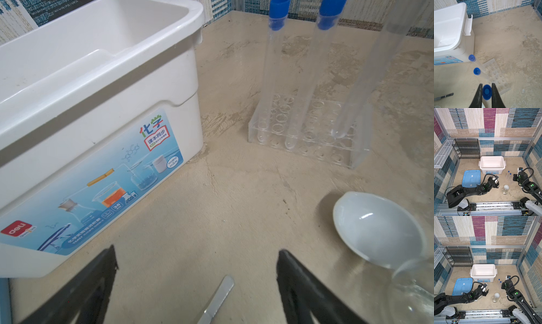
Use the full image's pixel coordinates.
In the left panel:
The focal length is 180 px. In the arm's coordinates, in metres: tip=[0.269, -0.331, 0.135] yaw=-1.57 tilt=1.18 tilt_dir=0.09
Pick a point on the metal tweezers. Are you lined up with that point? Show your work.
Metal tweezers: at (217, 300)
Where the gripper would land, going straight down: (219, 289)
Gap right in the image ≈ -0.003 m
Gap up in the image ≈ -0.007 m
Image right, in the arm's axes = (cos(yaw), sin(yaw)) = (cos(-1.57), sin(-1.57)) = (0.001, -1.000)
Image up, in the arm's axes = (-sin(yaw), cos(yaw)) = (1.000, 0.001)
Move = gap right × image right + gap up × image up = -0.003 × (0.001, -1.000) + (-0.007) × (1.000, 0.001) = (-0.007, 0.003) m
New position = tip + move = (0.269, -0.331) + (-0.007, 0.003) = (0.262, -0.328) m
Length of the move = √((-0.007)² + 0.003²) = 0.008 m
Lined up (within 0.02 m)? 0.008 < 0.02, so yes
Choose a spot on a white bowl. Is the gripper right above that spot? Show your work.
White bowl: at (377, 227)
Where the gripper would land, going straight down: (219, 289)
Gap right in the image ≈ 0.159 m
Gap up in the image ≈ 0.041 m
Image right, in the arm's axes = (cos(yaw), sin(yaw)) = (cos(-1.57), sin(-1.57)) = (0.001, -1.000)
Image up, in the arm's axes = (-sin(yaw), cos(yaw)) = (1.000, 0.001)
Move = gap right × image right + gap up × image up = 0.159 × (0.001, -1.000) + 0.041 × (1.000, 0.001) = (0.041, -0.159) m
New position = tip + move = (0.269, -0.331) + (0.041, -0.159) = (0.310, -0.490) m
Length of the move = √(0.041² + (-0.159)²) = 0.164 m
Lined up (within 0.02 m)? 0.164 ≥ 0.02, so no
